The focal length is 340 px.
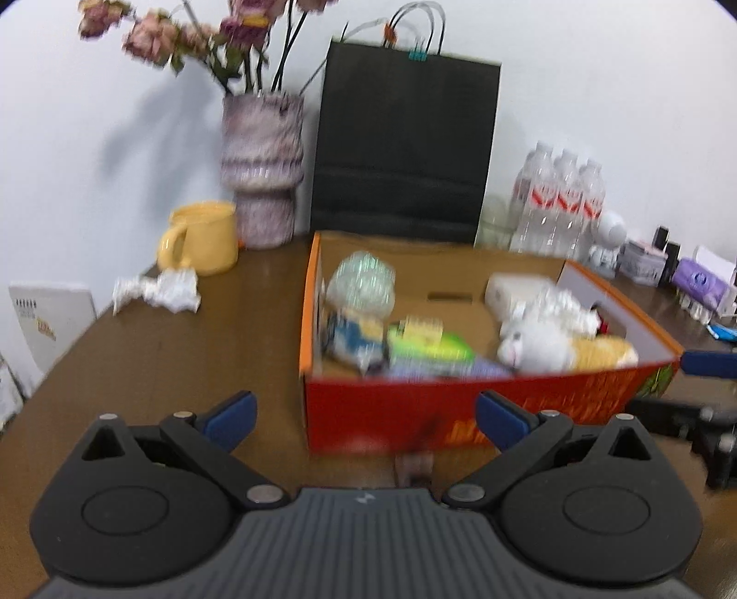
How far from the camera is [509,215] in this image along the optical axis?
1.930ft

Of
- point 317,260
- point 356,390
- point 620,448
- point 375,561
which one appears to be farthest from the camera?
point 317,260

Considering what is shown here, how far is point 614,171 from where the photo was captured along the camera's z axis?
22.08 inches

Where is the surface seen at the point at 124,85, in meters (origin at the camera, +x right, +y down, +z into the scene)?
(-0.479, -0.440, 0.439)

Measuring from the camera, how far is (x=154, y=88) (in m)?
0.46

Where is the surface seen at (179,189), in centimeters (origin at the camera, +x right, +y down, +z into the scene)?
(-35.9, -22.9, 55.9)

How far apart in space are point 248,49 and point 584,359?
49.1 centimetres

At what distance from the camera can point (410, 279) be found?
392 millimetres

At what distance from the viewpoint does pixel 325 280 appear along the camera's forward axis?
380 millimetres

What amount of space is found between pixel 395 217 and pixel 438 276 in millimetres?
145

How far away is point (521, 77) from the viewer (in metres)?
0.48

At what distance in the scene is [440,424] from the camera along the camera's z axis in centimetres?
19.1

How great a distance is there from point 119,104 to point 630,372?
0.86 m

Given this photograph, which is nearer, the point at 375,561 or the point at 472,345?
the point at 375,561

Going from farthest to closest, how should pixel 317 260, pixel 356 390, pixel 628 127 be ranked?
pixel 628 127, pixel 317 260, pixel 356 390

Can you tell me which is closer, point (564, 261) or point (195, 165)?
point (564, 261)

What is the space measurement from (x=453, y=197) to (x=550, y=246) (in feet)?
0.90

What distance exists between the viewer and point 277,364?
0.923 ft

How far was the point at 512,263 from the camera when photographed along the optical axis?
39.5 cm

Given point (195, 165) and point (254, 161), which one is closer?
point (254, 161)

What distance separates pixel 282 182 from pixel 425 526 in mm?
487

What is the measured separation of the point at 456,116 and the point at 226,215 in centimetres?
34.5

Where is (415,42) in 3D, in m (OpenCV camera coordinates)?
(0.081, -0.455, 0.452)
